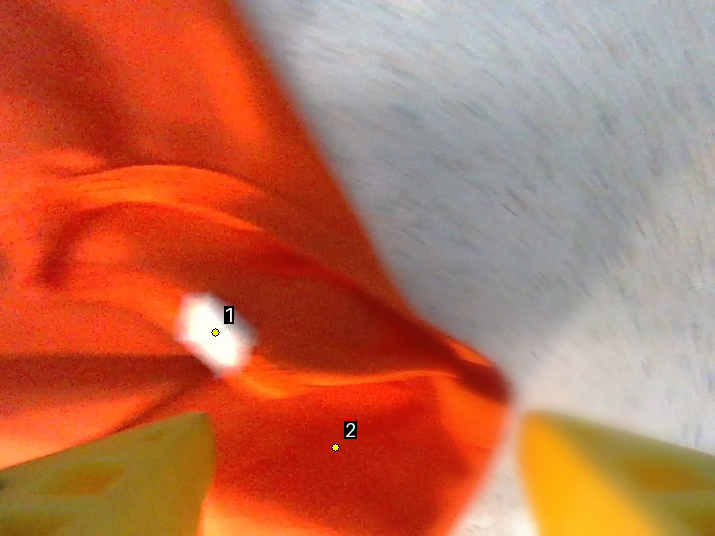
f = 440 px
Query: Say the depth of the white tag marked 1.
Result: about 13.2cm
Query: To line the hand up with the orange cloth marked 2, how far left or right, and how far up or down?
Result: left 0.9cm / down 4.0cm
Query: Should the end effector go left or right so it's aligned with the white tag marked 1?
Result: left
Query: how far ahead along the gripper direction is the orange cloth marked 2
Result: about 3.2cm
